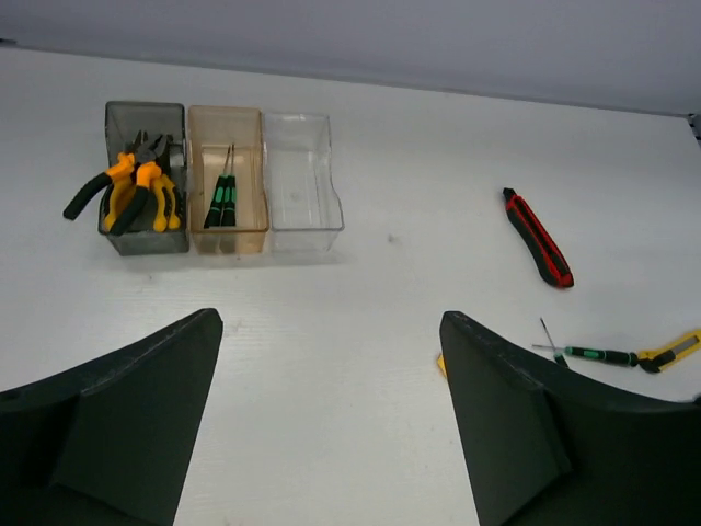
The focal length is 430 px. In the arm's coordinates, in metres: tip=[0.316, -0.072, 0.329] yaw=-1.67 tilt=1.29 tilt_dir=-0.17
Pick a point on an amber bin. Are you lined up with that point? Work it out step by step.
Amber bin: at (215, 128)
Going straight down, the gripper lands at: (268, 403)
Offset right in the picture ~ -0.086 m
Offset up in the picture ~ 0.306 m
Picture right, in the arm's axes = (cos(yaw), sin(yaw)) = (cos(-1.67), sin(-1.67)) = (-0.099, -0.995)
Picture up, in the arm's axes = (-sin(yaw), cos(yaw)) = (0.995, -0.099)
Move = offset right * picture right + offset up * picture up = -0.086 * (-0.099, -0.995) + 0.306 * (0.995, -0.099) = (0.313, 0.055) m
New position = tip + move = (0.316, -0.072) + (0.313, 0.055) = (0.629, -0.017) m
Length of the move = sqrt(0.313**2 + 0.055**2) = 0.318 m
Lined up (within 0.02 m)? 0.318 >= 0.02, so no
